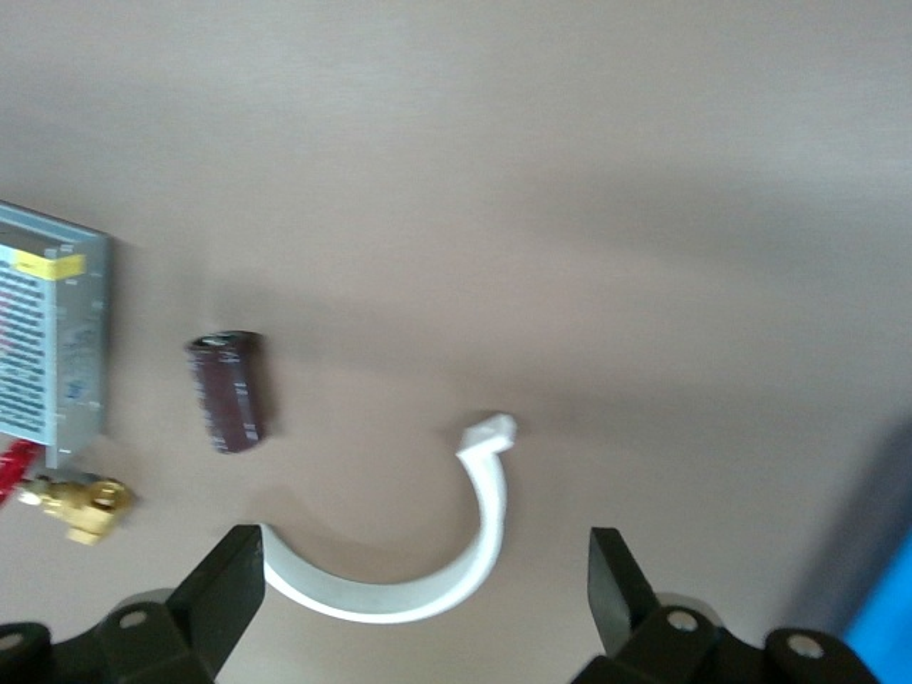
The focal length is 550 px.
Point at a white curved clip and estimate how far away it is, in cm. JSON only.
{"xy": [413, 603], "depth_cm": 33.4}
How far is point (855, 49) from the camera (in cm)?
22.6
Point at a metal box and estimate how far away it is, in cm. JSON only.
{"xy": [54, 335], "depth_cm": 27.5}
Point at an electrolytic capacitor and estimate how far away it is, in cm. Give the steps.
Location: (228, 391)
Opposite edges: (220, 333), (248, 449)
Size in the image = sqrt((248 - 220)^2 + (449 - 333)^2) = 119 px
Actual size ≈ 6.5 cm
Distance from the camera = focal length * actual size / size in the image = 550 * 6.5 / 119 = 30.0 cm
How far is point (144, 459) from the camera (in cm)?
34.3
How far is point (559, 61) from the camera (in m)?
0.240
